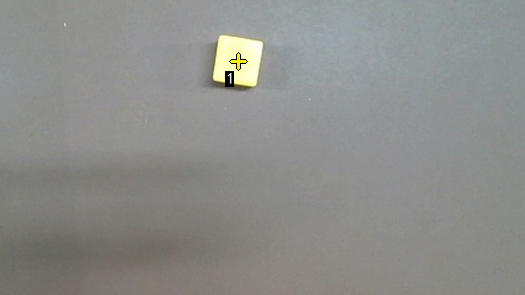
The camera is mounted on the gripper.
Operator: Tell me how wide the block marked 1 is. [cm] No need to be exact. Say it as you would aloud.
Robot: Five centimetres.
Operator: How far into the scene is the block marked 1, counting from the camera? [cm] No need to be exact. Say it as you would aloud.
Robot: Fifty-two centimetres.
